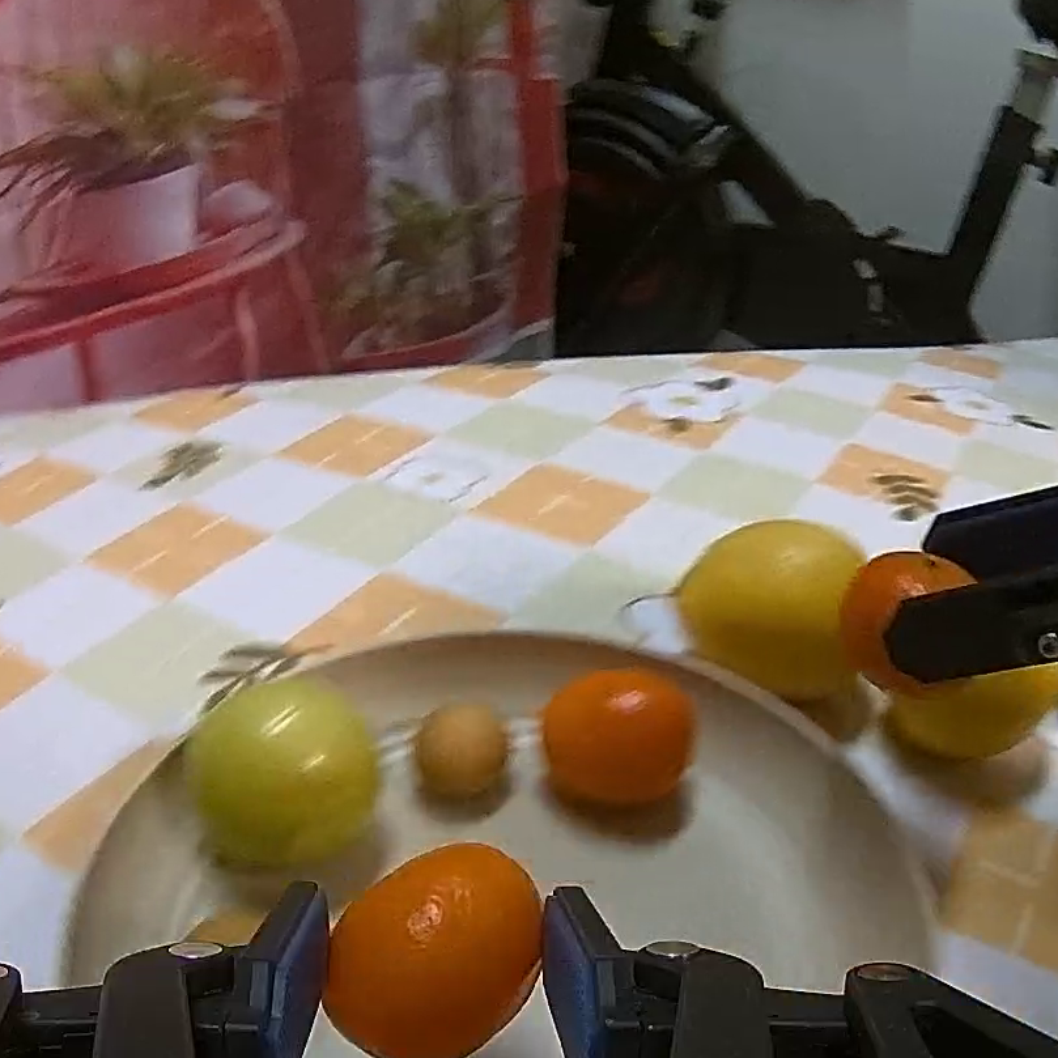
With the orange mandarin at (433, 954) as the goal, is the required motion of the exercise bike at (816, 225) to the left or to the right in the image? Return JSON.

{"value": "left"}

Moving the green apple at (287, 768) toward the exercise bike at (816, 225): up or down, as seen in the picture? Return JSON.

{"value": "up"}

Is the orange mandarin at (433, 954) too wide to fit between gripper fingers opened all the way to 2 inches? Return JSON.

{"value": false}

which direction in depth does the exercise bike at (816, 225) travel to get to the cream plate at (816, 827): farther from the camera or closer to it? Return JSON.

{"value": "closer"}

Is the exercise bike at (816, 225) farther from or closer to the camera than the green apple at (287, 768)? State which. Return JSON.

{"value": "farther"}

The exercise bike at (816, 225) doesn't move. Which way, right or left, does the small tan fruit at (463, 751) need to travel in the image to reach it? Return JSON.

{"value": "right"}

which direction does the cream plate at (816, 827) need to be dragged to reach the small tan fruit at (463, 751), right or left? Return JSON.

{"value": "left"}

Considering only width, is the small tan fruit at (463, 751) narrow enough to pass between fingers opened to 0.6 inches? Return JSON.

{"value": false}

